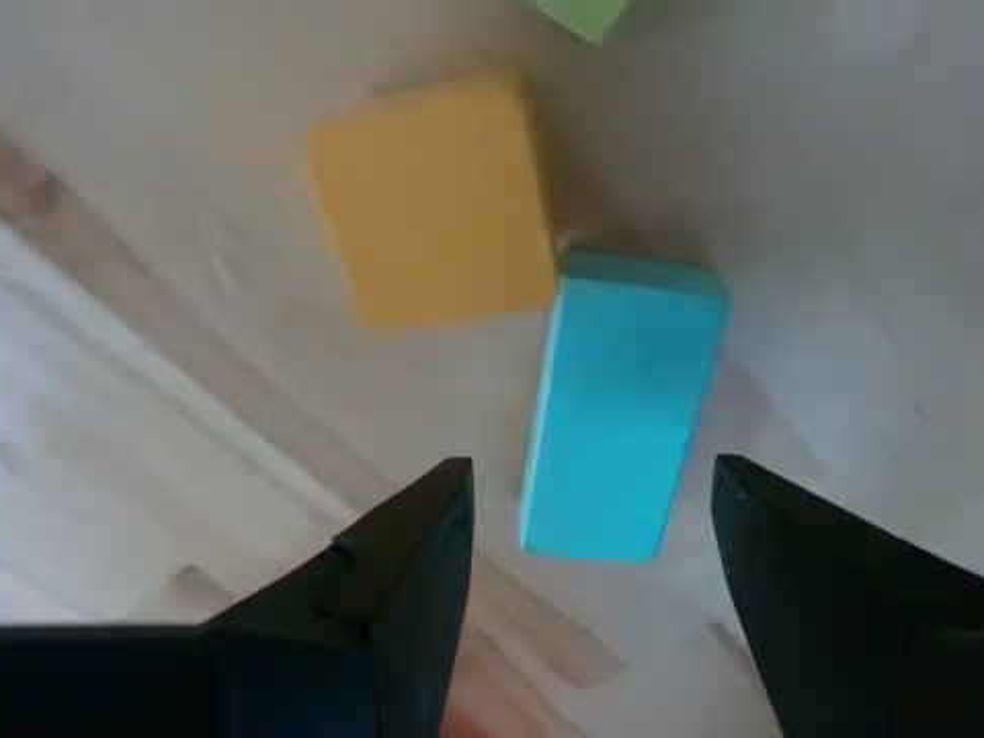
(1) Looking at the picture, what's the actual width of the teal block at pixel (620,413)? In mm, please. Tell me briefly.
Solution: The teal block at pixel (620,413) has a width of 29mm.
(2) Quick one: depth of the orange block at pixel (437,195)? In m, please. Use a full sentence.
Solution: From the viewpoint of this photo, the orange block at pixel (437,195) is 0.089m away.
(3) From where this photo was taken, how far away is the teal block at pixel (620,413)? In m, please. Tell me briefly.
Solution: The teal block at pixel (620,413) sits 0.121m from the camera.
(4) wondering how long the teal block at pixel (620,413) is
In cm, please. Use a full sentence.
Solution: Tip to tip, the teal block at pixel (620,413) measures about 6.2cm.
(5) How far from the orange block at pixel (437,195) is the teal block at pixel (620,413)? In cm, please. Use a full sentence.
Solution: The estimated distance from the orange block at pixel (437,195) to the teal block at pixel (620,413) is 5.3cm.
